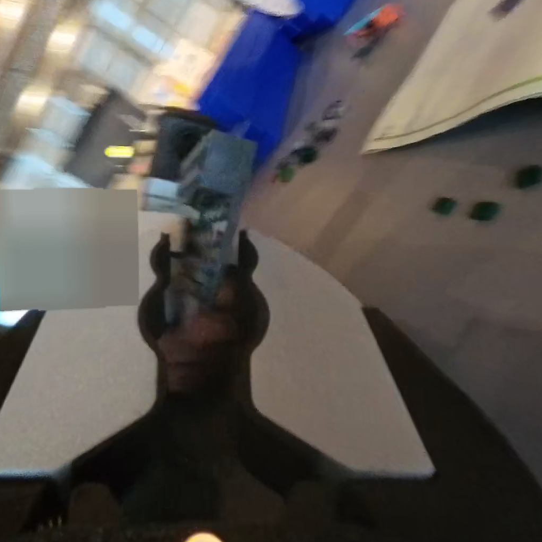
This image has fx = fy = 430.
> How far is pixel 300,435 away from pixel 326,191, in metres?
0.299 m.
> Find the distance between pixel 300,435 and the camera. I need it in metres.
0.070 m.
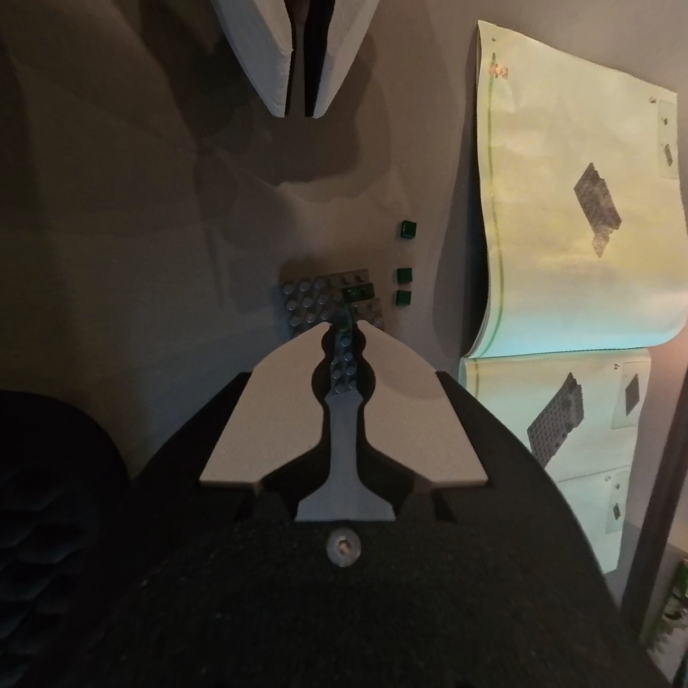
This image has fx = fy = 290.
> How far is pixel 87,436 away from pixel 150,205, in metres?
0.103 m.
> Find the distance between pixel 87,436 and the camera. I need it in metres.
0.121 m.
